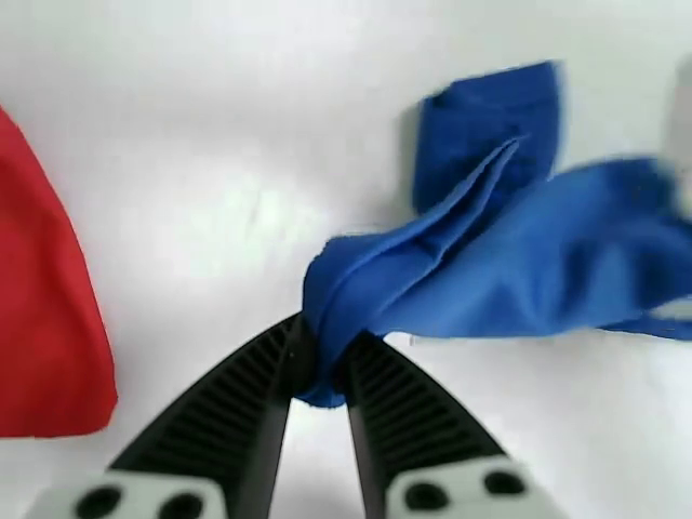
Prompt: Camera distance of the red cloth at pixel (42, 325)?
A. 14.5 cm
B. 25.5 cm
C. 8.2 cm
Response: B.

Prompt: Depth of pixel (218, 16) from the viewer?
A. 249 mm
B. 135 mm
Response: A.

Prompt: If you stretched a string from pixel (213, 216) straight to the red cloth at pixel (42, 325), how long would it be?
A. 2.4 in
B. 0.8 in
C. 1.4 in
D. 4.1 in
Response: D.

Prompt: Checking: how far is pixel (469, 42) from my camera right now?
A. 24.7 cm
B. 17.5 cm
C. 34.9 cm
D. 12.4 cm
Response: A.

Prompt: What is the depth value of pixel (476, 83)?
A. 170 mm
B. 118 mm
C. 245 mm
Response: C.

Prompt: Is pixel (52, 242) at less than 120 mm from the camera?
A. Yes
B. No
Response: B.

